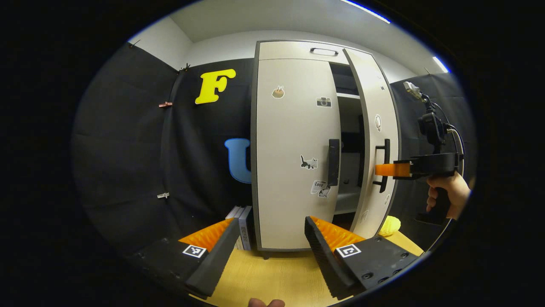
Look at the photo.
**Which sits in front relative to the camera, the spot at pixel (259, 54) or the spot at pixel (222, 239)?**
Going with the spot at pixel (222, 239).

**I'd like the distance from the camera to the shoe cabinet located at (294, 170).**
Roughly 15.6 inches.

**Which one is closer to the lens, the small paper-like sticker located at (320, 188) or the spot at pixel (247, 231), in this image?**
Pretty sure it's the small paper-like sticker located at (320, 188).

